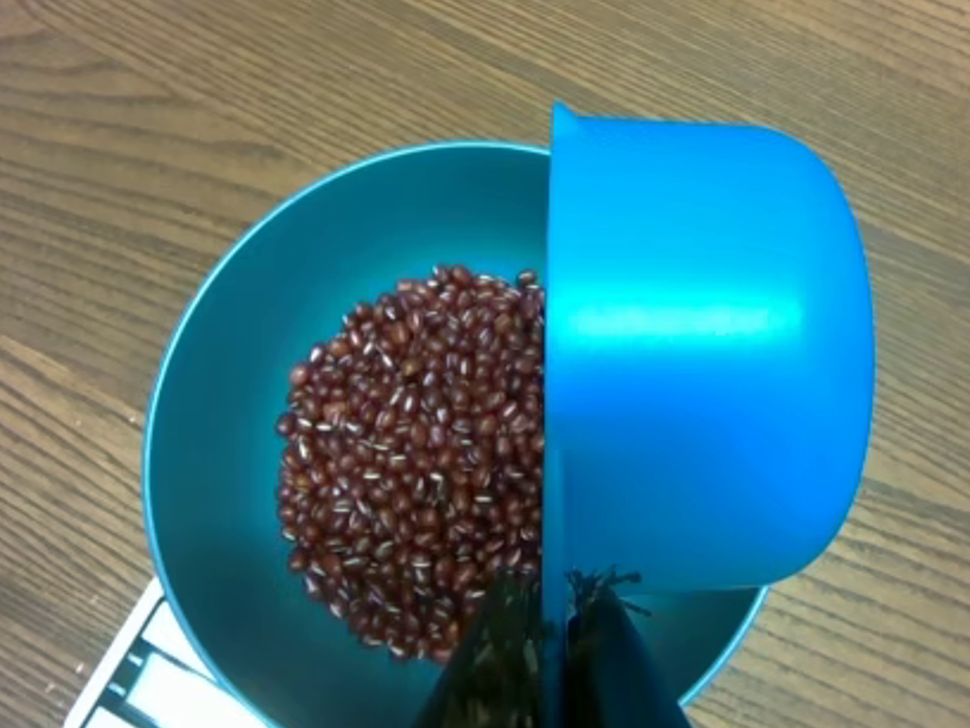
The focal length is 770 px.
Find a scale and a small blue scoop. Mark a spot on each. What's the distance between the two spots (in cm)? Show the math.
Scale: pixel (158, 722), depth ≈ 24.9 cm
Small blue scoop: pixel (707, 272), depth ≈ 10.2 cm
Difference across the image ≈ 20.3 cm
Depth difference = 24.9 − 10.2 = 14.7 cm
Straight-line distance = √(difference across the image² + depth difference²) = √(20.3² + 14.7²) = 25.1 cm
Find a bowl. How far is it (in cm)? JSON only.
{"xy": [431, 203], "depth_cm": 23.2}
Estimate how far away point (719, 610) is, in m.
0.203
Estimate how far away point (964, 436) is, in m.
0.318
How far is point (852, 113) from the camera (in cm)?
35.6
